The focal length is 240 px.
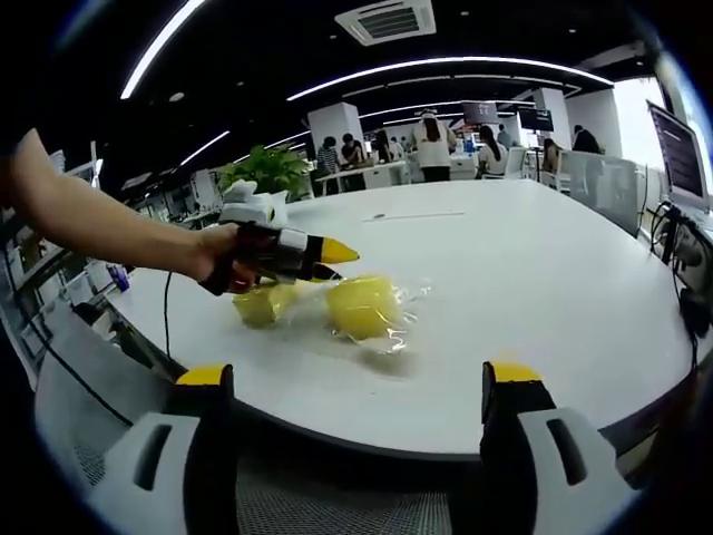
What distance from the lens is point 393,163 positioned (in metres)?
3.315

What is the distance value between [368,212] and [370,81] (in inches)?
191.88

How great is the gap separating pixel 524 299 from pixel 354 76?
174.05 inches

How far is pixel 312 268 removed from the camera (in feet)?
1.002

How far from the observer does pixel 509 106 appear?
472.3cm

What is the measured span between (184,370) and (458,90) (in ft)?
22.906

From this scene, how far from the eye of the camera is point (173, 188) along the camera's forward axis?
4787 mm

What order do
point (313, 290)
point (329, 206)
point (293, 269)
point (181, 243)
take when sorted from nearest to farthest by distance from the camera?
1. point (181, 243)
2. point (293, 269)
3. point (313, 290)
4. point (329, 206)

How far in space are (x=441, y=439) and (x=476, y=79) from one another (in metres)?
6.244

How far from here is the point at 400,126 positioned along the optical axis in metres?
5.717

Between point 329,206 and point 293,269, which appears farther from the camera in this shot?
point 329,206

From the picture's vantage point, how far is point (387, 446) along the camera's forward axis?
0.443 ft

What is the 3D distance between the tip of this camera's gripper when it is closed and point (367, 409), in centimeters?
8.0

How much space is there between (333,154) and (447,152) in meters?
2.280

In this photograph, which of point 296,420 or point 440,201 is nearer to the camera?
point 296,420

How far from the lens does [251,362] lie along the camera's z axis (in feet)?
0.798

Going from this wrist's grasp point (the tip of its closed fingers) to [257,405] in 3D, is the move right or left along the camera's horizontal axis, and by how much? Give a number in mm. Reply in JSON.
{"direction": "left", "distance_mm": 111}

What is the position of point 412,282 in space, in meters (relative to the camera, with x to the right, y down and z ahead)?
(0.079, 0.028, 0.334)

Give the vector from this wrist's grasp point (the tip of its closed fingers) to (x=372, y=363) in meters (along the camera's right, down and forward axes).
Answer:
(0.003, 0.044, 0.089)

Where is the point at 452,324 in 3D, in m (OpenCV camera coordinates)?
(0.104, 0.068, 0.239)

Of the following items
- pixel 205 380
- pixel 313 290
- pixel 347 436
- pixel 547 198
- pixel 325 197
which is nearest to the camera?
pixel 205 380

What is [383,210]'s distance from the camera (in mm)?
755

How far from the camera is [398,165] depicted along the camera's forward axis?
3121 millimetres

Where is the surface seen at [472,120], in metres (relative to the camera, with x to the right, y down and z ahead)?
(1.544, -1.923, 2.472)

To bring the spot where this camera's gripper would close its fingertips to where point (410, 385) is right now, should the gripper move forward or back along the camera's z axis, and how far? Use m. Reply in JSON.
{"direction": "forward", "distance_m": 0.056}

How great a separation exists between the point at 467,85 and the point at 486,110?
9.845 ft
